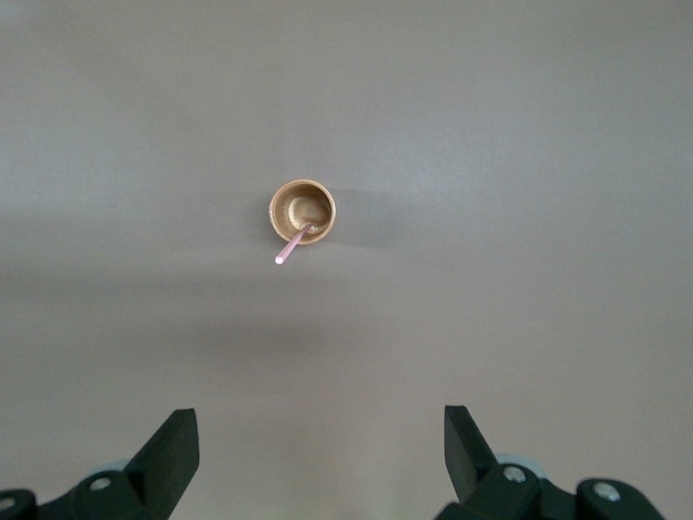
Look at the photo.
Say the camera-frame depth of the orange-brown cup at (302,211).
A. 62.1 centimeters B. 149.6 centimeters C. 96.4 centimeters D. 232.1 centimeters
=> A
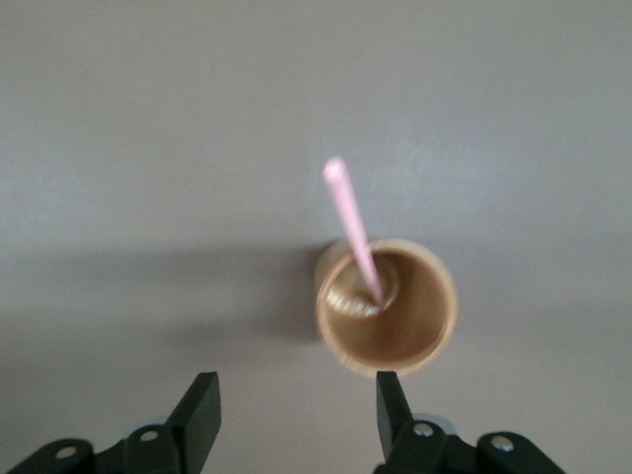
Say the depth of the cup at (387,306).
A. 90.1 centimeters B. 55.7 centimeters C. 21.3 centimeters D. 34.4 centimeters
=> D
